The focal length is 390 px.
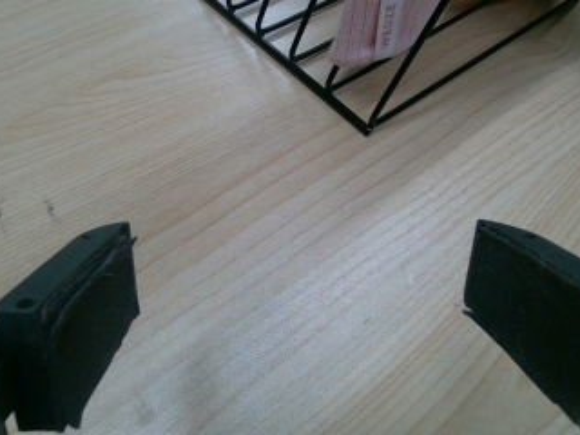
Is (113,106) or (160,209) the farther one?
(113,106)

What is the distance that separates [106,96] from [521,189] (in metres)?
0.214

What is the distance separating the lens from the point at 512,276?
8.6 centimetres

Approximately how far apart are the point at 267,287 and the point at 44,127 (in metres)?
0.146

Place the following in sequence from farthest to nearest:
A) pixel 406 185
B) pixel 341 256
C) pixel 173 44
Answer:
pixel 173 44
pixel 406 185
pixel 341 256

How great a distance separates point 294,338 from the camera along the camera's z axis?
149 millimetres

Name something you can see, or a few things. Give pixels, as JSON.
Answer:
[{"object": "wire rack", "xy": [345, 75]}]

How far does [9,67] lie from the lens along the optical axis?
217mm

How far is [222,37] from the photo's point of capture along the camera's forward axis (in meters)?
0.237

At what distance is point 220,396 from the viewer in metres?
0.137

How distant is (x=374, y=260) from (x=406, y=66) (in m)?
0.088

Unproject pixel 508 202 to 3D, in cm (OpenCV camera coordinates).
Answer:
(9.8, -0.7, 18.5)

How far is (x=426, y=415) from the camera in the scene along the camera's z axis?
0.138m

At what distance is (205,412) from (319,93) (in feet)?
0.531

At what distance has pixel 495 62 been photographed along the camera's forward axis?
234 mm

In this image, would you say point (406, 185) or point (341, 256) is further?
point (406, 185)

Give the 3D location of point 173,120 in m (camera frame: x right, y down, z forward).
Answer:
(-0.061, -0.051, 0.201)

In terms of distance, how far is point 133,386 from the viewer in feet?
0.449
